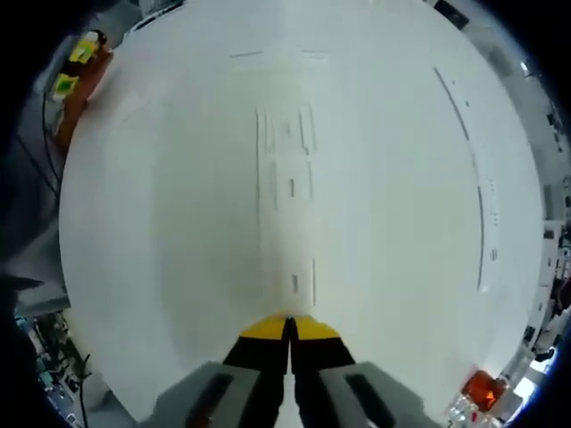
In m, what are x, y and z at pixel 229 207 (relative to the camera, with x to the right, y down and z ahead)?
(-0.037, -0.012, 0.117)

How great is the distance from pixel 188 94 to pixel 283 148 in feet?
0.34

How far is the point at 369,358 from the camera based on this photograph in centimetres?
11.8

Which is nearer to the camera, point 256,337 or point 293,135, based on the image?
point 256,337

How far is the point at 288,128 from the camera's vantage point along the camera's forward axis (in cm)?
11.7

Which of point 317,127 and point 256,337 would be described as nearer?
point 256,337

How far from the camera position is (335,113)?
0.12m

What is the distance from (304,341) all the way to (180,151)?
0.15m

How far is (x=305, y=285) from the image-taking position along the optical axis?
11.7 centimetres

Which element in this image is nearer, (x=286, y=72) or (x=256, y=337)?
(x=256, y=337)

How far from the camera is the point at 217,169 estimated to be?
0.12 meters

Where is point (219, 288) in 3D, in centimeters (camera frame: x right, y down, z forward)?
(-4.6, 4.3, 11.7)

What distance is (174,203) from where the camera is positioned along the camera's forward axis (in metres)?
0.12

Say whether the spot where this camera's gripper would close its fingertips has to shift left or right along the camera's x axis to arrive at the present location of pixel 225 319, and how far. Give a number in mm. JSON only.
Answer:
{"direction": "left", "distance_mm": 56}

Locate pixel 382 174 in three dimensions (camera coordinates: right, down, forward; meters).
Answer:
(0.067, -0.036, 0.118)

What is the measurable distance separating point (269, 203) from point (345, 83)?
4.75 inches

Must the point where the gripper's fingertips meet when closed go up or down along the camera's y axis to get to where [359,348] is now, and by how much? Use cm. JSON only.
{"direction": "down", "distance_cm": 4.2}

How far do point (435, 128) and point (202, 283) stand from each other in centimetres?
24.2

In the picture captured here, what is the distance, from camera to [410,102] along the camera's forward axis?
0.12m

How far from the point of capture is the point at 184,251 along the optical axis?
0.12 m

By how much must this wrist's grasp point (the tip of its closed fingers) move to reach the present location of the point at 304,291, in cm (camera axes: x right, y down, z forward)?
(0.0, -1.2, -1.1)

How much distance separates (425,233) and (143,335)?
26.6 centimetres

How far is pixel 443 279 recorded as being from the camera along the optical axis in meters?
0.12

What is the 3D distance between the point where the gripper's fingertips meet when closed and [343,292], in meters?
0.03

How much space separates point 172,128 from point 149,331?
17.9 cm
